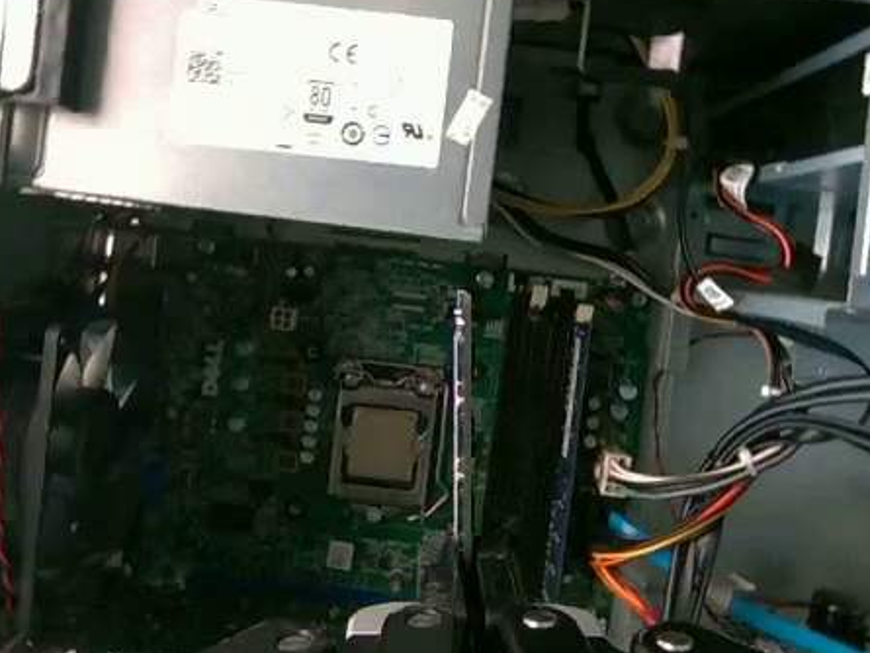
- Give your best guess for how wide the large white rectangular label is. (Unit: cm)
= 4.2
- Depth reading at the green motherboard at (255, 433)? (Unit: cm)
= 36.5
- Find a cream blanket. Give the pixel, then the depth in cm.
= Not in the image
